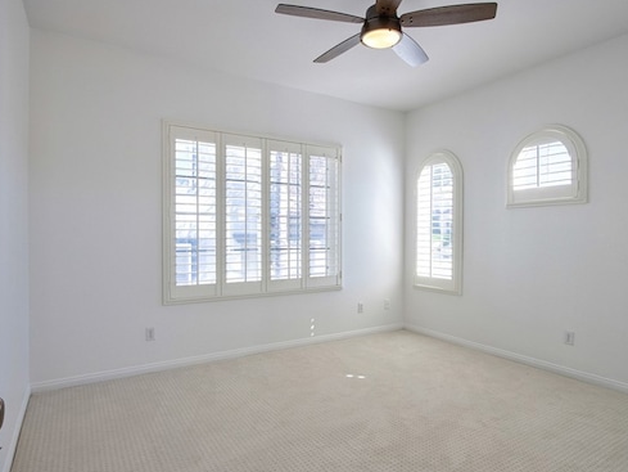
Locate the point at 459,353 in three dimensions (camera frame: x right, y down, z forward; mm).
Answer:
(1550, 1245, 4109)

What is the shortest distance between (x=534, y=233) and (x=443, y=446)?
235 centimetres

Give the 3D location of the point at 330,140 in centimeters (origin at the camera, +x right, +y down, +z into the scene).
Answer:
(20, -111, 462)

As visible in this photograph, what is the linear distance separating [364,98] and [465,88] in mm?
1135

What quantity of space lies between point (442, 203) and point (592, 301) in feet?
6.15

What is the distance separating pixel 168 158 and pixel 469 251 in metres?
3.28

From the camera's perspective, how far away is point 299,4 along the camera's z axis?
9.35 feet

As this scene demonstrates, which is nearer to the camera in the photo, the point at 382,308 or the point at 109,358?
the point at 109,358

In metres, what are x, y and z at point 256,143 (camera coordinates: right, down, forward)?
(-0.59, -0.96, 4.12)

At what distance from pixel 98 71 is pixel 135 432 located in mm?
2860

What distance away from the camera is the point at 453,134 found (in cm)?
454

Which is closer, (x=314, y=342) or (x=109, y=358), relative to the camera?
(x=109, y=358)

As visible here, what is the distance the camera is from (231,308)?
4017 mm

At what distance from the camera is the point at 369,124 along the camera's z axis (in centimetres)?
492

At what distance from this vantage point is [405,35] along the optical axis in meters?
2.51

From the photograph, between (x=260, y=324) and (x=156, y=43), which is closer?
(x=156, y=43)

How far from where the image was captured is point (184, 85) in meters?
3.79

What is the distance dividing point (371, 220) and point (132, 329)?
2.90 metres

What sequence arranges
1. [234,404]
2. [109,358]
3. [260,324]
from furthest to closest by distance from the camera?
[260,324]
[109,358]
[234,404]

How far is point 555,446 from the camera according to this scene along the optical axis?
2.29 m

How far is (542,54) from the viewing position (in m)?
3.45

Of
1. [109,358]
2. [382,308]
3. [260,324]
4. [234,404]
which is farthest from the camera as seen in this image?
[382,308]

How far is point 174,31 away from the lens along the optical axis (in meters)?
3.19
